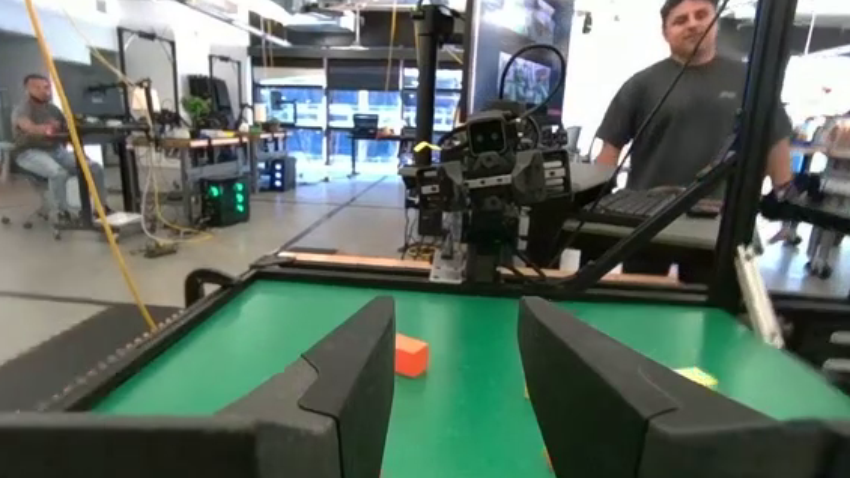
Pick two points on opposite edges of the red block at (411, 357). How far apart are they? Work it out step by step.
True span ≈ 3.9 cm
Endpoints: (410, 376), (412, 339)
Span in pixels = √((412 − 410)² + (376 − 339)²) = 37 px
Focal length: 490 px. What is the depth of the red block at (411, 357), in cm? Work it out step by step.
Distance = focal length × true span / span in pixels = 490 × 3.9 / 37 = 51.6 cm
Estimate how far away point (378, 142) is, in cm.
586.8
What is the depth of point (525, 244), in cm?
114.3
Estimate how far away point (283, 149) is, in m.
5.812
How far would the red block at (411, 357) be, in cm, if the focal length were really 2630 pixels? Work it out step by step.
Distance = focal length × true span / span in pixels = 2630 × 3.9 / 37 = 277.2 cm
